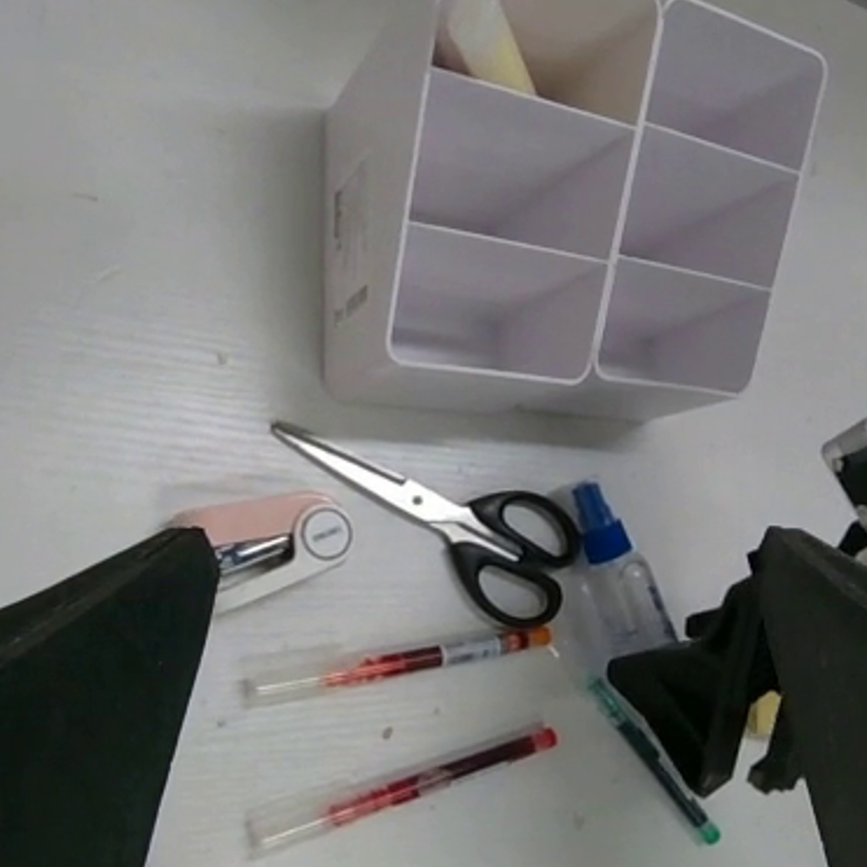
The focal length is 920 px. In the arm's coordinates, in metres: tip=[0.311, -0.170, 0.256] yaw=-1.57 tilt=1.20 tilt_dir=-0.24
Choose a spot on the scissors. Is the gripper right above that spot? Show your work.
Scissors: at (480, 538)
Where the gripper would land: (176, 624)
Offset right in the picture ≈ 0.131 m
Offset up in the picture ≈ 0.043 m
Picture right, in the arm's axes = (cos(yaw), sin(yaw)) = (cos(-1.57), sin(-1.57)) = (0.001, -1.000)
Picture up, in the arm's axes = (-sin(yaw), cos(yaw)) = (1.000, 0.001)
Move = offset right × picture right + offset up × picture up = 0.131 × (0.001, -1.000) + 0.043 × (1.000, 0.001) = (0.043, -0.131) m
Target = tip + move = (0.311, -0.170) + (0.043, -0.131) = (0.354, -0.301) m
Length of the move = √(0.043² + (-0.131)²) = 0.138 m
Lined up (within 0.02 m)? 0.138 ≥ 0.02, so no
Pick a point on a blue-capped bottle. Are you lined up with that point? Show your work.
Blue-capped bottle: at (636, 622)
Where the gripper would land: (176, 624)
Offset right in the picture ≈ 0.212 m
Offset up in the picture ≈ 0.006 m
Picture right, in the arm's axes = (cos(yaw), sin(yaw)) = (cos(-1.57), sin(-1.57)) = (0.001, -1.000)
Picture up, in the arm's axes = (-sin(yaw), cos(yaw)) = (1.000, 0.001)
Move = offset right × picture right + offset up × picture up = 0.212 × (0.001, -1.000) + 0.006 × (1.000, 0.001) = (0.006, -0.212) m
Target = tip + move = (0.311, -0.170) + (0.006, -0.212) = (0.317, -0.382) m
Length of the move = √(0.006² + (-0.212)²) = 0.212 m
Lined up (within 0.02 m)? 0.212 ≥ 0.02, so no
